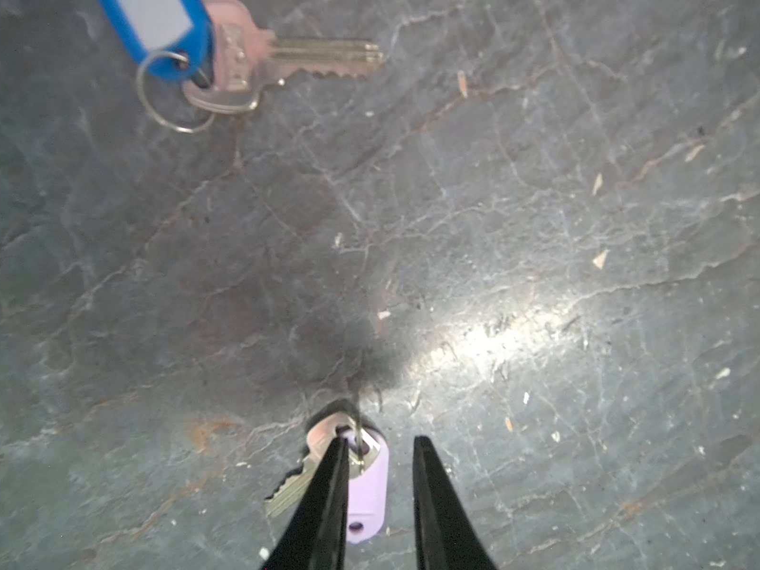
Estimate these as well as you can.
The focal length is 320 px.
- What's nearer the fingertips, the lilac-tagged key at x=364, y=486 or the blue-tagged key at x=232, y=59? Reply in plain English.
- The lilac-tagged key is nearest.
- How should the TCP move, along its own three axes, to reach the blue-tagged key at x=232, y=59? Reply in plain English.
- It's 3.8 cm to the left, 9.8 cm up and 4.0 cm forward.
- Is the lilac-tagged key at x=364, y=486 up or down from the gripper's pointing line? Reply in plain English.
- You'd move down.
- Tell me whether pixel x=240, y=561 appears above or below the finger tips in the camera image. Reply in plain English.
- In the camera image, pixel x=240, y=561 is below the finger tips.
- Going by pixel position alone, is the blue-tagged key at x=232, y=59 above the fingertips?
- Yes.
